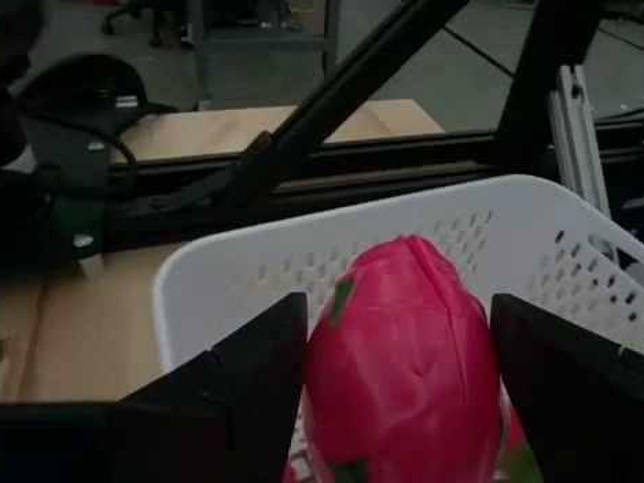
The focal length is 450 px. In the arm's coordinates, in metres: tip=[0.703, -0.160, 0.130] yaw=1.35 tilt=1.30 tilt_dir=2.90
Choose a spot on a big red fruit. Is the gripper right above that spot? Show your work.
Big red fruit: pixel (401, 353)
Spot straight below the gripper: (401, 317)
Offset right in the image ≈ -0.002 m
Offset up in the image ≈ -0.017 m
Image right, in the arm's axes = (cos(yaw), sin(yaw)) = (cos(1.35), sin(1.35)) = (0.219, 0.976)
Image up, in the arm's axes = (-sin(yaw), cos(yaw)) = (-0.976, 0.219)
Move = offset right · image right + offset up · image up = -0.002 · (0.219, 0.976) + (-0.017) · (-0.976, 0.219) = (0.016, -0.006) m
Goal = tip + move = (0.703, -0.160) + (0.016, -0.006) = (0.719, -0.166) m
Length of the move = √(0.016² + (-0.006)²) = 0.017 m
Lined up (within 0.02 m)? 0.017 < 0.02, so yes
